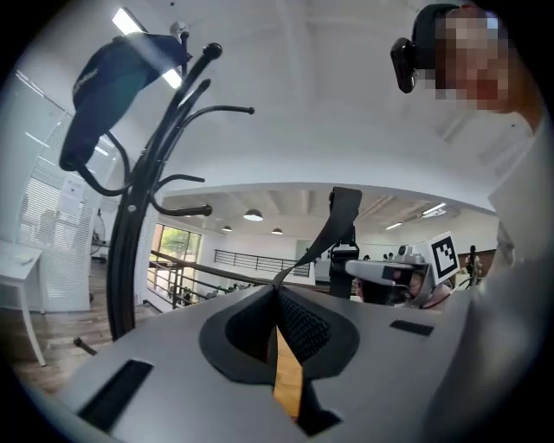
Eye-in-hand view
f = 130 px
- Guess how far the spot at pixel (351, 131) is from the lens. [metres] Tell me briefly.
- I'd estimate 1.52 meters.
- I want to know how far the spot at pixel (266, 119) is from the camera. [metres] Tell me briefly.
- 1.95 meters.
- Determine the distance from the spot at pixel (393, 238) to the spot at pixel (351, 131). [metres] Tell me briefly.
- Close to 7.11 meters.
- How long would a straight line from the spot at pixel (351, 167) to the spot at pixel (177, 146) be, in metres? Tell me briefly.
- I get 3.01 meters.
